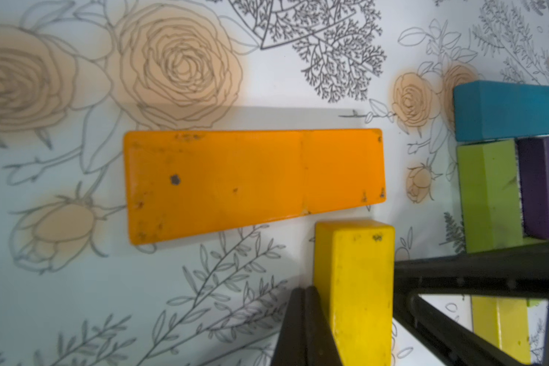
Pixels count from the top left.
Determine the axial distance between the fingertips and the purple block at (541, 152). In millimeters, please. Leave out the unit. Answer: 78
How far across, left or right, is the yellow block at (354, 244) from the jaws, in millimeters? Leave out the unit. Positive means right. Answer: 19
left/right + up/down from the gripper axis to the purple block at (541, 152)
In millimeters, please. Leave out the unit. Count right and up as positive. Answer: (151, 21)
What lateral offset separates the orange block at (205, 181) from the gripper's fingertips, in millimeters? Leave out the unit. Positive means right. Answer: -28
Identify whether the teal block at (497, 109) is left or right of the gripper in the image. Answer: right
